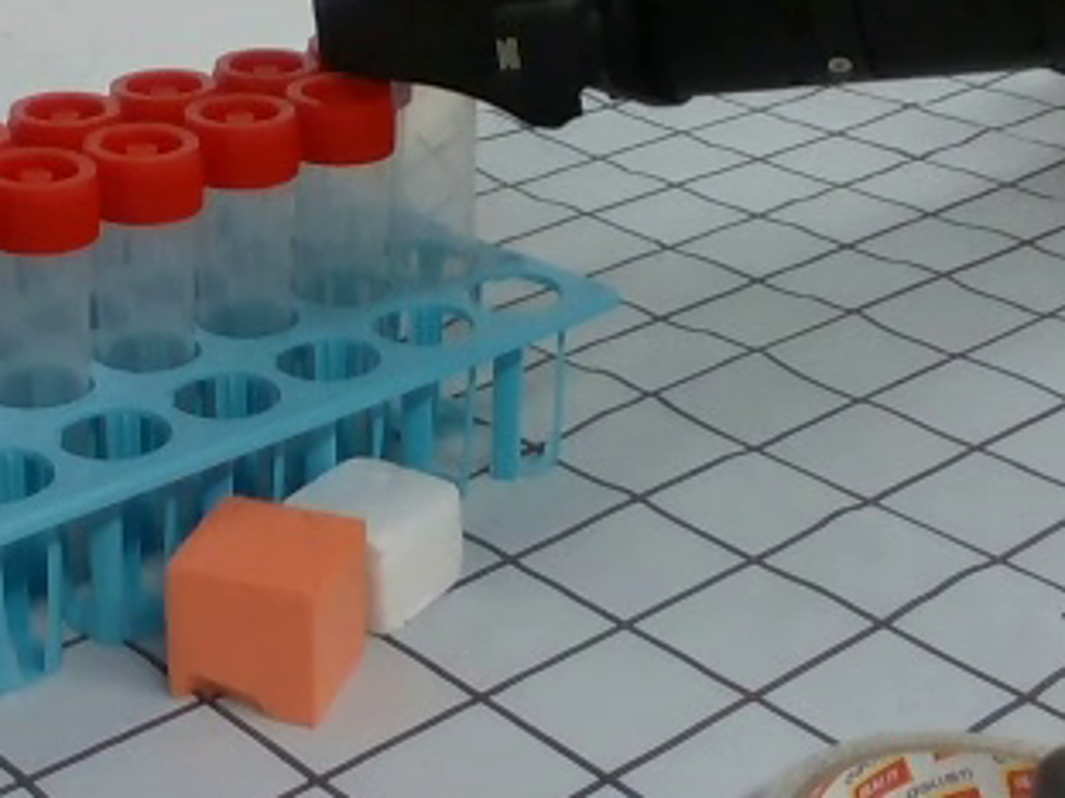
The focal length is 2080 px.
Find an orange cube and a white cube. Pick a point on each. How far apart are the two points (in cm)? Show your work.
Orange cube: at (265, 594), depth ≈ 46.8 cm
White cube: at (409, 508), depth ≈ 51.1 cm
Offset across the image ≈ 3.6 cm
Depth offset = 51.1 − 46.8 = 4.3 cm
Distance = √(offset across the image² + depth offset²) = √(3.6² + 4.3²) = 5.6 cm
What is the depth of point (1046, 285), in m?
0.729
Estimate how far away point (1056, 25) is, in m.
0.465
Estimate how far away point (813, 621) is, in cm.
51.9
